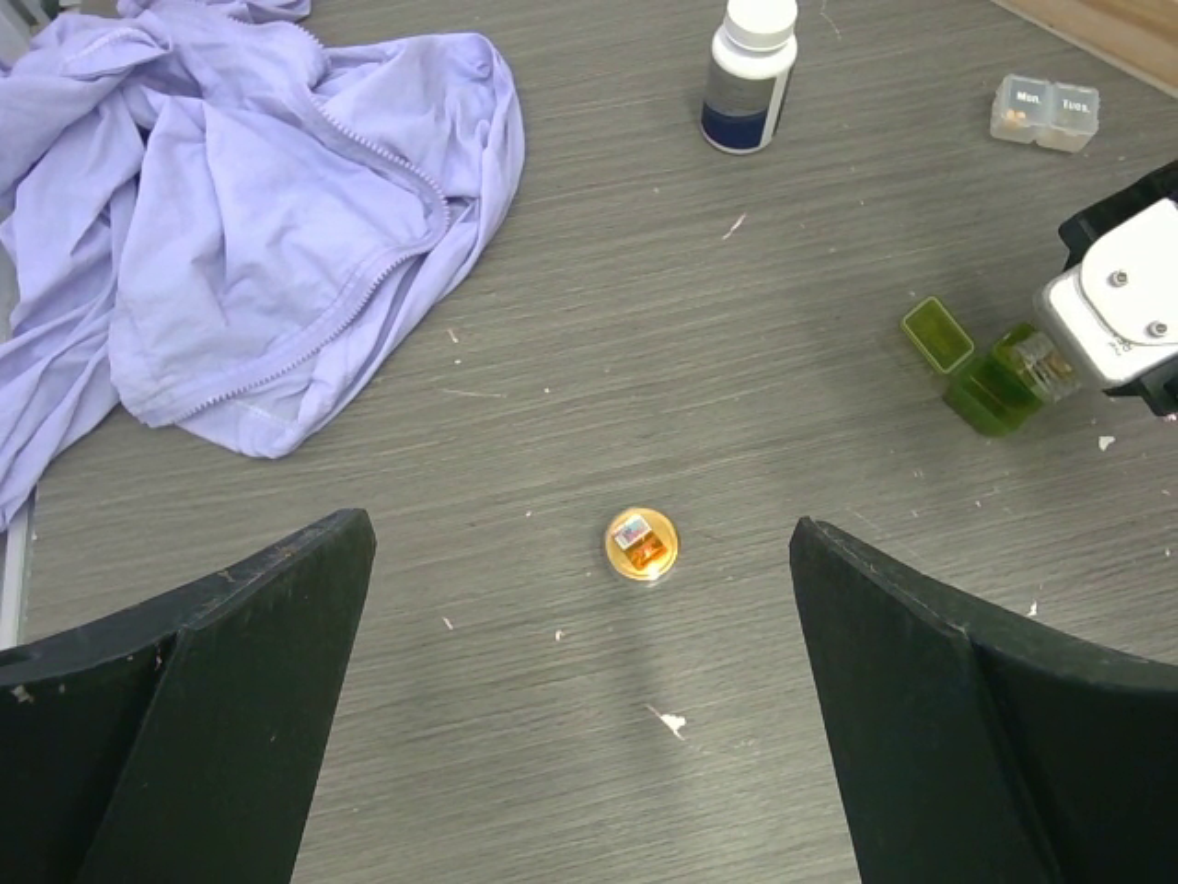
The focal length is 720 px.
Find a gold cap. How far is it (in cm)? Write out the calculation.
Pixel: (639, 535)
Endpoints: (606, 545), (678, 545)
Size in pixels = 678 - 606 = 72 px
Real size: about 3.6 cm
Depth = focal length * real size / size in pixels = 720 * 3.6 / 72 = 36.0 cm
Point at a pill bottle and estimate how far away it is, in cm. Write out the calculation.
Pixel: (755, 45)
Endpoints: (710, 69), (788, 81)
Size in pixels = sqrt((788 - 710)^2 + (81 - 69)^2) = 79 px
Real size: about 4.6 cm
Depth = focal length * real size / size in pixels = 720 * 4.6 / 79 = 41.9 cm
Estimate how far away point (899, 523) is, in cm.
37.6
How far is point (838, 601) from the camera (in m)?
0.12
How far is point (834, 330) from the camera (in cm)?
41.8
